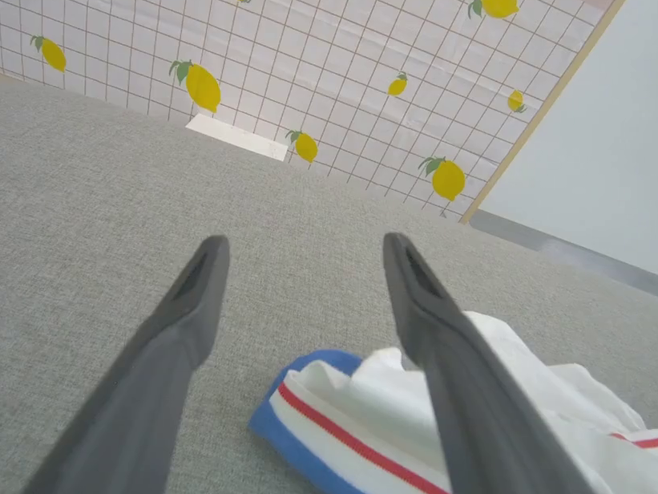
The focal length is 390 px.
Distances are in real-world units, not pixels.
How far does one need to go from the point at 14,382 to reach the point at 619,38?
1194mm

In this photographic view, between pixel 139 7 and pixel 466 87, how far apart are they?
67.6cm

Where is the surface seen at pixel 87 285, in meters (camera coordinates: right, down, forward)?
(-0.126, 0.020, 0.194)

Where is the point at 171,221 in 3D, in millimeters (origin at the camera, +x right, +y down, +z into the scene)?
(-104, -17, 251)

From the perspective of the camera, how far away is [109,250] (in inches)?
8.48

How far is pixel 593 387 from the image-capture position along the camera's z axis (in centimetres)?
24.4

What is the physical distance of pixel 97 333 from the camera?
0.179 m

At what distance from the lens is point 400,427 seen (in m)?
0.152

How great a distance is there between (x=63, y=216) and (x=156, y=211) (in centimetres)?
5.6

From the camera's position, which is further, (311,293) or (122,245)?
(311,293)

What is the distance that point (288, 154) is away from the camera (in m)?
0.896

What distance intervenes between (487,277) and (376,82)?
0.568 meters

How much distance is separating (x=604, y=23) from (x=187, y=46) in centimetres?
79.3

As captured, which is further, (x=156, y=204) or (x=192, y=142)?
(x=192, y=142)

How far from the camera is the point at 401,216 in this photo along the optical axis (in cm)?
38.8

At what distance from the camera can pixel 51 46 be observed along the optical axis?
29.64 inches

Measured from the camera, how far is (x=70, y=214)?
224 mm

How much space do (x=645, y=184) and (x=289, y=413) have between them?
1315 mm

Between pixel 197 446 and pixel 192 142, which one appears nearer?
pixel 197 446

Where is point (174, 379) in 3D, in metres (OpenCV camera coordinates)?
(-0.028, 0.024, 0.071)

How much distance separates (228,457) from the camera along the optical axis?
16.5 centimetres

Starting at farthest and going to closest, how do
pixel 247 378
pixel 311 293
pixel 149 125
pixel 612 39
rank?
pixel 612 39 → pixel 149 125 → pixel 311 293 → pixel 247 378

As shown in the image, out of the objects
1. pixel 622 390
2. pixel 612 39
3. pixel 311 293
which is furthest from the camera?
pixel 612 39
